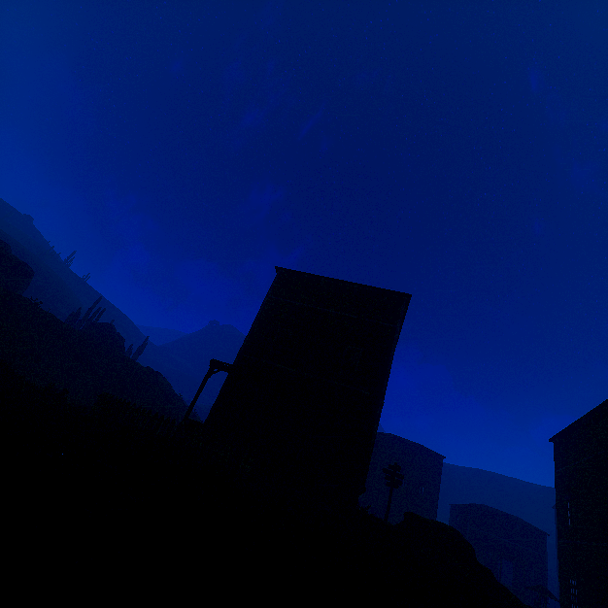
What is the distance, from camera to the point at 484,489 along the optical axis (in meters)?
77.4

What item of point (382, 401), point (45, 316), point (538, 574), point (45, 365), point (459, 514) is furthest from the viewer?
point (459, 514)

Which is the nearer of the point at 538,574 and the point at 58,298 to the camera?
the point at 538,574

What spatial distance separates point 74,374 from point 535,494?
9362cm

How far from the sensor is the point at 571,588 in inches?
665

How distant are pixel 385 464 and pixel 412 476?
11.1 feet

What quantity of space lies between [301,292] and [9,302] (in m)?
22.1

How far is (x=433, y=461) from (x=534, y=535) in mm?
12571

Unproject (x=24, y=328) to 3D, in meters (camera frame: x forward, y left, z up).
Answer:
(22.30, 19.96, -1.78)

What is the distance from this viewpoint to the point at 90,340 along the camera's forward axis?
1187 inches

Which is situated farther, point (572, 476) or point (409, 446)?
point (409, 446)

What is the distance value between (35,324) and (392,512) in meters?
39.4

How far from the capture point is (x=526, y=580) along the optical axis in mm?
36118

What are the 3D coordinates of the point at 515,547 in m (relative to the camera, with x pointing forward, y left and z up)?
(34.61, -23.68, -27.22)

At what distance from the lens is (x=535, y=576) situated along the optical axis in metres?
33.2

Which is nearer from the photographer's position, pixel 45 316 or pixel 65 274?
pixel 45 316

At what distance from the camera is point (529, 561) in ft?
111

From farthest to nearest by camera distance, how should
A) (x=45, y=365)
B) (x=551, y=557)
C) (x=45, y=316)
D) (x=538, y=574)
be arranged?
1. (x=551, y=557)
2. (x=538, y=574)
3. (x=45, y=316)
4. (x=45, y=365)

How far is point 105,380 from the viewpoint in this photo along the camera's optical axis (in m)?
27.0

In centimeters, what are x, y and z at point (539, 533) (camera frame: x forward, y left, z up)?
(3498, -2668, -2597)

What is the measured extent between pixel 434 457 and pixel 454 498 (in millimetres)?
49335

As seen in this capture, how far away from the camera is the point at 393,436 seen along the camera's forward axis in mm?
39699

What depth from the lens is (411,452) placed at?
38441 mm
